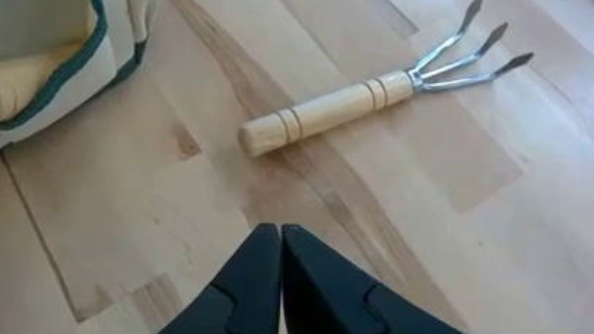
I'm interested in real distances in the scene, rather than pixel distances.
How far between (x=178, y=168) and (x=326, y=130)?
3.01 inches

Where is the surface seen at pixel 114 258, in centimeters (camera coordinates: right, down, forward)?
(-8.2, 4.1, 20.5)

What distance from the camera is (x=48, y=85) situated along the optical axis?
0.172 meters

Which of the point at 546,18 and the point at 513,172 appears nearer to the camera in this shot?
the point at 513,172

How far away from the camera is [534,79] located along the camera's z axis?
0.271 metres

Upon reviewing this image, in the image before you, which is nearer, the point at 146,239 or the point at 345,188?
the point at 146,239

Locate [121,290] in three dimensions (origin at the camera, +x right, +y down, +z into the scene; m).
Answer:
(-0.077, 0.054, 0.200)

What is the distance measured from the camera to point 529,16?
0.290 meters

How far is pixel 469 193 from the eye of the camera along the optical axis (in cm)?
23.9

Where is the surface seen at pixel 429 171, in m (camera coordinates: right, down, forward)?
(0.064, 0.002, 0.241)

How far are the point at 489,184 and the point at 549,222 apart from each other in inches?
1.23

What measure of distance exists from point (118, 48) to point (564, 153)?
223mm

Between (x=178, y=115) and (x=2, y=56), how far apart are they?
3.50 inches

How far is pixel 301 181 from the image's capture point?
0.758ft

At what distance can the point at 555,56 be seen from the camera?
280mm

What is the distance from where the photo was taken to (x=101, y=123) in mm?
232

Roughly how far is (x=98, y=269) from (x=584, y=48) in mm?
285

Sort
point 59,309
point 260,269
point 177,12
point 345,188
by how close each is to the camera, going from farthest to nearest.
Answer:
point 177,12 → point 345,188 → point 59,309 → point 260,269

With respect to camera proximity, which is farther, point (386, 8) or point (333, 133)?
point (386, 8)

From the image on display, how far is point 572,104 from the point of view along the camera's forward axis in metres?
0.267

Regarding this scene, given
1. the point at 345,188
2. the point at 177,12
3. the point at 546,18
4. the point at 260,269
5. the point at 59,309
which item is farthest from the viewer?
the point at 546,18

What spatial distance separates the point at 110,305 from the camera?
7.75 inches

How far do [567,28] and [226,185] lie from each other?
21.8 centimetres
